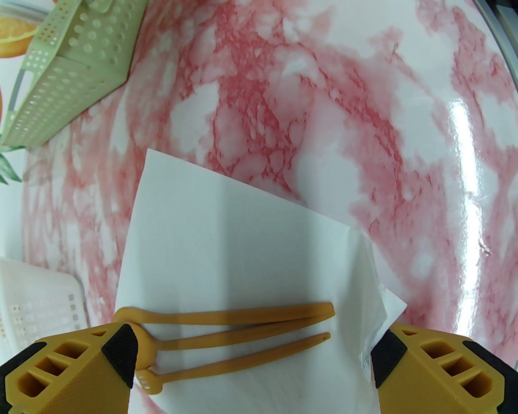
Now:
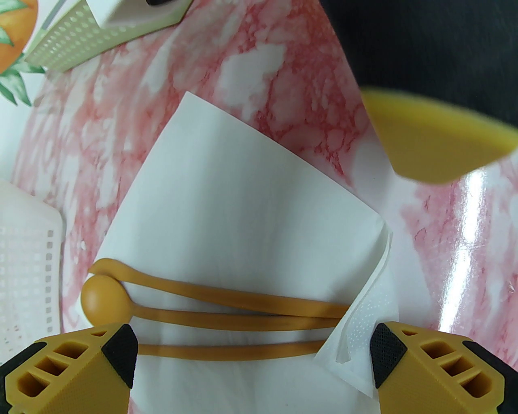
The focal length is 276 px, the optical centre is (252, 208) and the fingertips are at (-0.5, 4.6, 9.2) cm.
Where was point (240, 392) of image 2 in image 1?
[258, 394]
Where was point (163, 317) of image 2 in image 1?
[182, 345]
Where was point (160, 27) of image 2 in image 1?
[111, 89]
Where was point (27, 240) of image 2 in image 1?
[52, 308]
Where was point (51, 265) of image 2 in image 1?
[79, 324]
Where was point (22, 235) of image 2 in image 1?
[47, 305]
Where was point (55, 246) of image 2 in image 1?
[78, 307]
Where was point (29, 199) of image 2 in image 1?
[43, 272]
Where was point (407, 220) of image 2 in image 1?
[357, 217]
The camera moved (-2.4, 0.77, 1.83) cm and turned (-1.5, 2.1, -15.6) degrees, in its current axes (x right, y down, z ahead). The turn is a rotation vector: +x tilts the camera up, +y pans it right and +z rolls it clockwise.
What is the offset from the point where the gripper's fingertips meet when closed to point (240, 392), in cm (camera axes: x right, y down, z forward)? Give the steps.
Same point in image 1: (258, 394)
Lens distortion: too large to triangulate
Estimated depth ≈ 11.9 cm
Right of the camera ≈ -0.6 cm
Down from the camera ≈ 9.7 cm
From the fingertips = (right, down, depth) − fingertips = (-0.6, 9.7, 11.9) − (-0.5, 4.6, 9.2) = (-0.1, 5.1, 2.7) cm
Would the fingertips close on that exact spot? no
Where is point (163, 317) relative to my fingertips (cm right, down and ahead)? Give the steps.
Same point in image 1: (182, 345)
Lens distortion: too large to triangulate
Estimated depth ≈ 14.1 cm
Right of the camera ≈ -5.0 cm
Down from the camera ≈ 6.2 cm
From the fingertips = (right, down, depth) − fingertips = (-5.0, 6.2, 14.1) − (-0.5, 4.6, 9.2) = (-4.5, 1.6, 4.9) cm
Would the fingertips close on that exact spot? no
